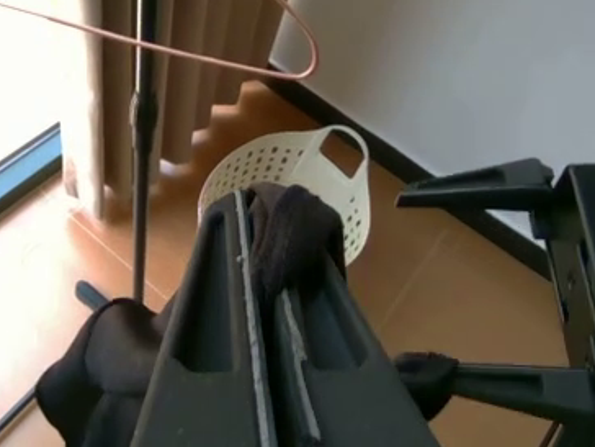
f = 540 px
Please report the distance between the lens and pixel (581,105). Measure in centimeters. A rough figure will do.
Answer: Somewhere near 139 centimeters.
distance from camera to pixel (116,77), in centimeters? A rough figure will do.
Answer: About 109 centimeters from the camera.
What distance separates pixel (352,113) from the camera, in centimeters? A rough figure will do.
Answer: Pixel (352,113) sits about 177 centimeters away.
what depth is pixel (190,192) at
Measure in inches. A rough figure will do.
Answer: Looks like 62 inches.
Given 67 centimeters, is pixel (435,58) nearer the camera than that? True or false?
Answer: false
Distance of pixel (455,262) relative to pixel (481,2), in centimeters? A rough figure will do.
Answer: Around 72 centimeters, point to point.
